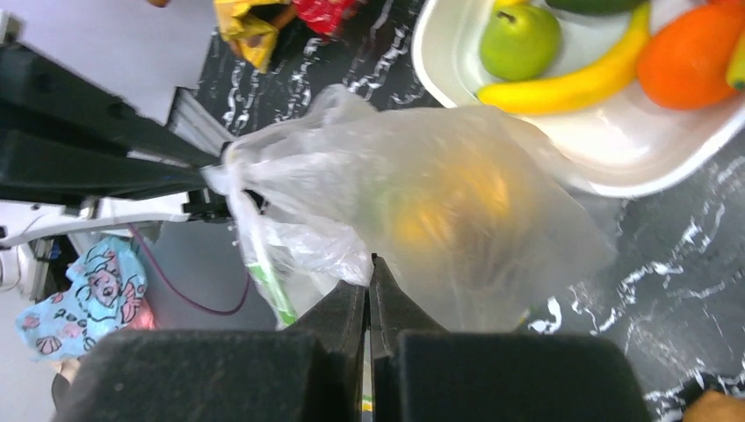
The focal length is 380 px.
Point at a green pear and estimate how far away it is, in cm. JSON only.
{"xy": [521, 40], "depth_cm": 33.1}
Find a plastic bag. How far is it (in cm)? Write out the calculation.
Position in the image: (68, 321)
Edges: (30, 346), (139, 263)
Span in pixels = √((139 − 30)² + (346 − 263)²) = 137 px
Real span ≈ 29.7 cm
Distance = focal length × real span / span in pixels = 380 × 29.7 / 137 = 82.4 cm
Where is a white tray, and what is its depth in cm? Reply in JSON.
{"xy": [634, 144], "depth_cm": 35.0}
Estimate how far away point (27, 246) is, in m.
1.18
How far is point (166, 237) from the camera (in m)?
0.83
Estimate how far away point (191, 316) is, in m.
0.80
